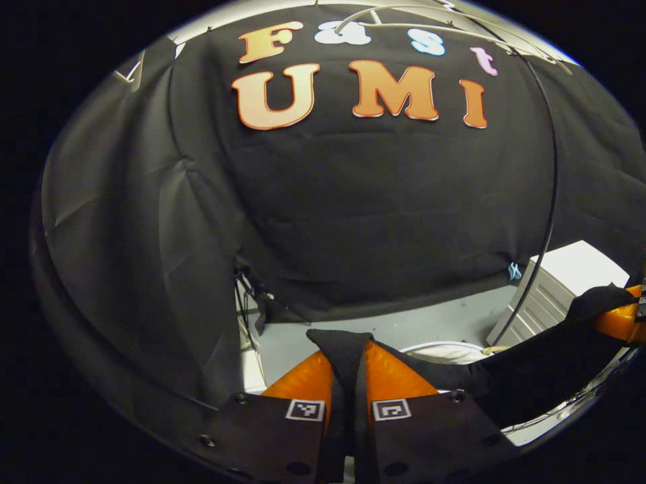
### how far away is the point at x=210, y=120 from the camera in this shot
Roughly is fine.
60 centimeters

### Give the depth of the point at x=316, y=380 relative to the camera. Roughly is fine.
9 centimeters

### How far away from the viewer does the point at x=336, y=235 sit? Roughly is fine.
83 centimeters

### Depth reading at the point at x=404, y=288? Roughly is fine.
98 centimeters

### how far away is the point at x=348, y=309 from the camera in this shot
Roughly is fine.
104 centimeters

